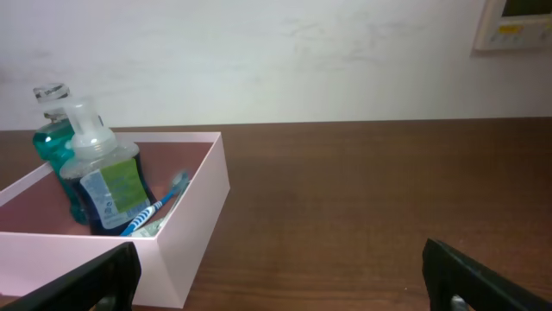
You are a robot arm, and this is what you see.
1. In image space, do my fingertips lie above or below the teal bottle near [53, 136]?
The fingertips appear below the teal bottle near [53, 136] in the photo.
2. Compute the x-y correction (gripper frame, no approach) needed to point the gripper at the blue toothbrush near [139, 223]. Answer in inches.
It's 6.6 inches left and 5.8 inches down.
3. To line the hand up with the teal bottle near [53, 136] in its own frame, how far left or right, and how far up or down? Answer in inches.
Move 9.7 inches left and 1.5 inches down.
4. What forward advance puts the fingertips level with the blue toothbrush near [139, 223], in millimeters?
Something like 204 millimeters.
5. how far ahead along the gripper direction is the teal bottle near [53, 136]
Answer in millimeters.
215 millimeters ahead.
